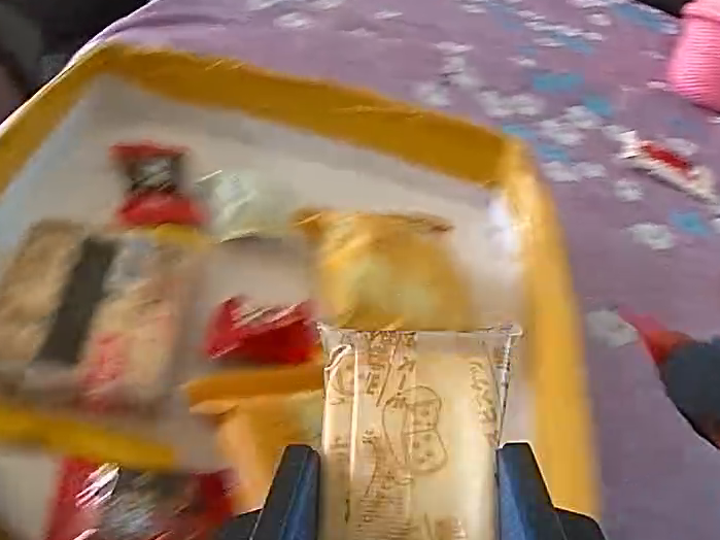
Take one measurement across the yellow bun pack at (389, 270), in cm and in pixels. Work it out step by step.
Real span ≈ 5.6 cm
Endpoints: (315, 269), (463, 271)
Span in pixels = √((463 − 315)² + (271 − 269)²) = 148 px
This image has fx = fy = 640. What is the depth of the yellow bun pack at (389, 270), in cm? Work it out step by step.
Distance from the camera = focal length × real span ÷ span in pixels = 640 × 5.6 ÷ 148 = 24.2 cm
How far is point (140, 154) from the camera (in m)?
0.262
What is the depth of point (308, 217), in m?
0.254
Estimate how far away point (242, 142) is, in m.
0.302
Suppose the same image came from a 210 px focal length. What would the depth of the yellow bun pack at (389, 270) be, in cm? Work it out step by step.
Distance from the camera = focal length × real span ÷ span in pixels = 210 × 5.6 ÷ 148 = 7.9 cm
